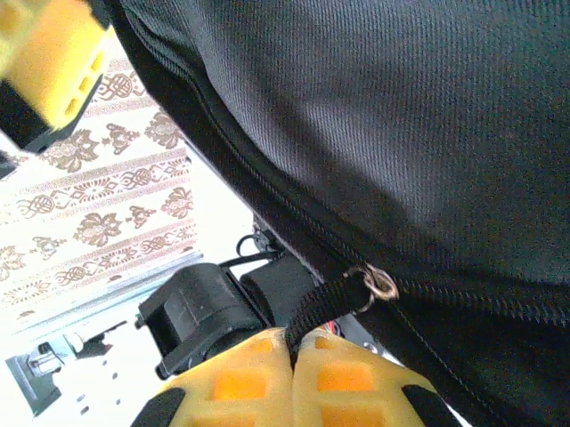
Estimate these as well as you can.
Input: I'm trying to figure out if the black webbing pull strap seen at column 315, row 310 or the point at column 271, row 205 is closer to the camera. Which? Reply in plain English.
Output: Of the black webbing pull strap seen at column 315, row 310 and the point at column 271, row 205, the shallower in depth is the black webbing pull strap seen at column 315, row 310.
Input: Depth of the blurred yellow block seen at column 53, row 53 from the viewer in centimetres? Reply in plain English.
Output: The distance between the lens and the blurred yellow block seen at column 53, row 53 is 13.8 cm.
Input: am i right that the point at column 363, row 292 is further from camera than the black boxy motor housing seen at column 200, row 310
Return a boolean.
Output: False
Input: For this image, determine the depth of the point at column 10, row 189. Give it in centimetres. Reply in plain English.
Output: The estimated depth of the point at column 10, row 189 from the camera is 43.3 cm.
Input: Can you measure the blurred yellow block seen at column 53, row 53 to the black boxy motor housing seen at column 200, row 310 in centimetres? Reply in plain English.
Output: distance from the blurred yellow block seen at column 53, row 53 to the black boxy motor housing seen at column 200, row 310 is roughly 18.9 cm
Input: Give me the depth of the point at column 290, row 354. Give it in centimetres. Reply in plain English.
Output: The z-distance from the camera to the point at column 290, row 354 is 7.5 cm.
